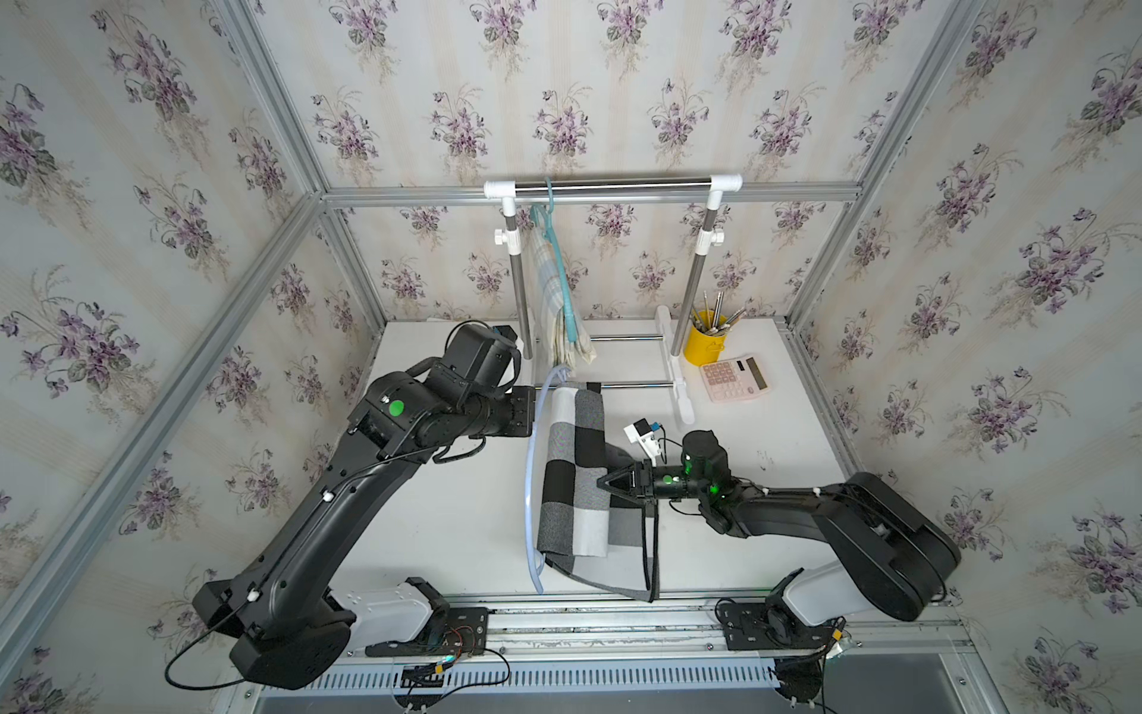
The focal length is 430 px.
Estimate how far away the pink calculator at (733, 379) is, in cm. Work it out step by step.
Edge pixels: (704, 387), (762, 371)
True size ~ 15.1 cm
Apparent size = sqrt((762 - 704)**2 + (387 - 371)**2) = 60 px
Depth = focal length * true size / apparent size = 430 * 15.1 / 60 = 108.2 cm
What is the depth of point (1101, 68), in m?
0.575
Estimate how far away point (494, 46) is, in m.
0.785
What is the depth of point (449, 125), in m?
0.883
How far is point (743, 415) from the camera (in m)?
1.036
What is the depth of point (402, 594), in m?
0.606
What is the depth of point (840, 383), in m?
1.096
